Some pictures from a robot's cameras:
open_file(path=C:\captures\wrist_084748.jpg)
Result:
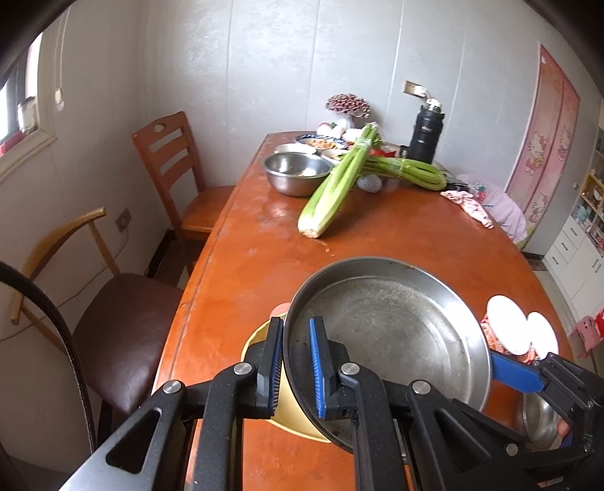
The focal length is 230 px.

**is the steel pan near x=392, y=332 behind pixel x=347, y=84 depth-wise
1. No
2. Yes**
1.

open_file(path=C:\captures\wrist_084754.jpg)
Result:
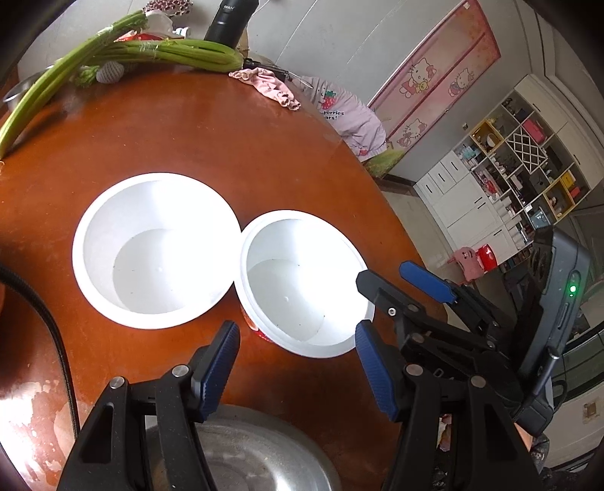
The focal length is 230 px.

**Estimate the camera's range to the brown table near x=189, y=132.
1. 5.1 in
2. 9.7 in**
2.

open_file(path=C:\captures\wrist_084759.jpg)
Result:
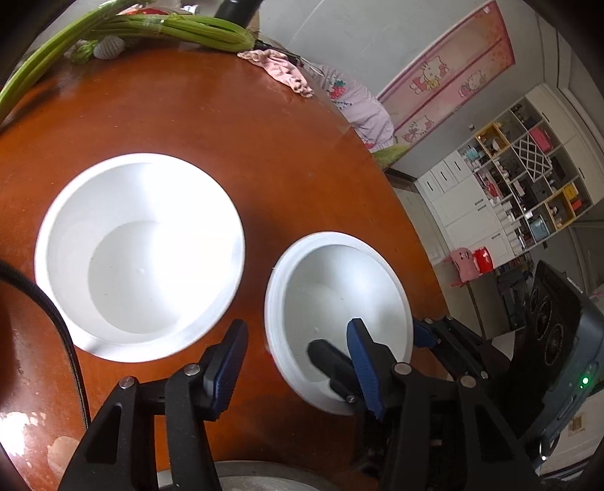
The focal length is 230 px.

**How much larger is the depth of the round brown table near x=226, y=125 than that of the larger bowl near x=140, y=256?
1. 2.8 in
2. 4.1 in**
2.

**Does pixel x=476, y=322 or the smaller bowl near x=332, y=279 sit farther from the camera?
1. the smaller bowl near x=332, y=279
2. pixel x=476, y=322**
2.

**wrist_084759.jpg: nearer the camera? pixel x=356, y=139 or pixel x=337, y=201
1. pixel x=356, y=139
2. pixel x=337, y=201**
2.

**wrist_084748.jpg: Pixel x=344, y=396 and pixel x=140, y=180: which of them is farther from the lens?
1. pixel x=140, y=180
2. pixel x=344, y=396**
1.

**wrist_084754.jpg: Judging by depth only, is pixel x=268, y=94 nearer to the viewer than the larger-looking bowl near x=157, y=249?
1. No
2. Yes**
1.

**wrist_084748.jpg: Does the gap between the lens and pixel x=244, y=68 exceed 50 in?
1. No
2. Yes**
1.

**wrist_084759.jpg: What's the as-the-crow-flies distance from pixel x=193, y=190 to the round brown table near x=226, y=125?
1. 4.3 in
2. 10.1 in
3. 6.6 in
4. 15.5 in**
3.

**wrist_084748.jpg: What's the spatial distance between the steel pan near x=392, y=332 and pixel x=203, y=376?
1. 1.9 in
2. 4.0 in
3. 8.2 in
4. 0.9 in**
3.

